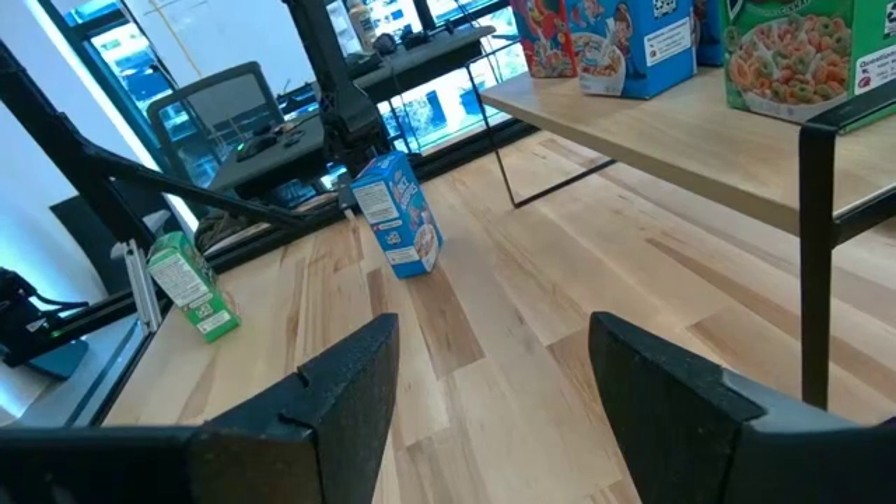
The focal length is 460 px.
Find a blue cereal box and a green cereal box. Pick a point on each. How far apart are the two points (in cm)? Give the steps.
Blue cereal box: at (387, 191), depth ≈ 46.0 cm
Green cereal box: at (182, 272), depth ≈ 51.4 cm
Offset in the image plane ≈ 25.6 cm
Depth offset = 51.4 − 46.0 = 5.4 cm
Straight-line distance = √(offset in the image plane² + depth offset²) = √(25.6² + 5.4²) = 26.2 cm
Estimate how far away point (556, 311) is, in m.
0.38
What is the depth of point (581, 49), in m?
0.33
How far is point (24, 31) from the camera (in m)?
2.86
